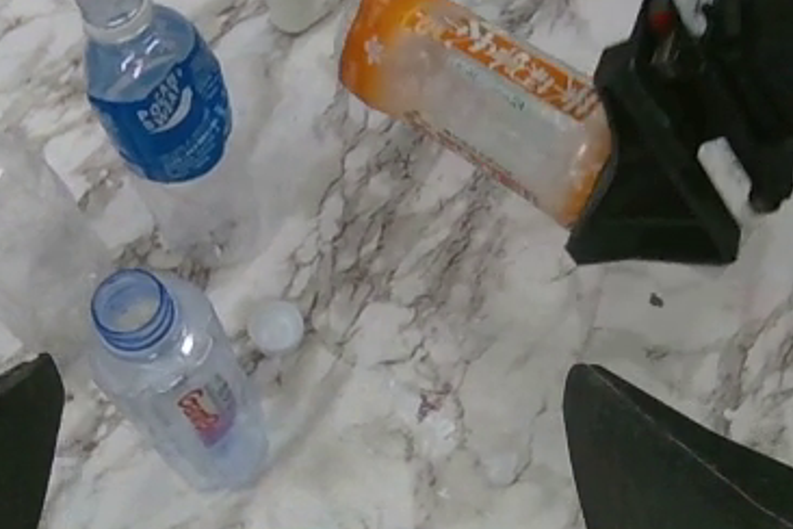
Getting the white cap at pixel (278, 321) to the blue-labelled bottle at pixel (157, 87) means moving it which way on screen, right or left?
Left.
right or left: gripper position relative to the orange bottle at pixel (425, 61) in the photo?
Left.
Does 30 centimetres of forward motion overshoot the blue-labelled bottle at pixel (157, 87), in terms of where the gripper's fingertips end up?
Yes.
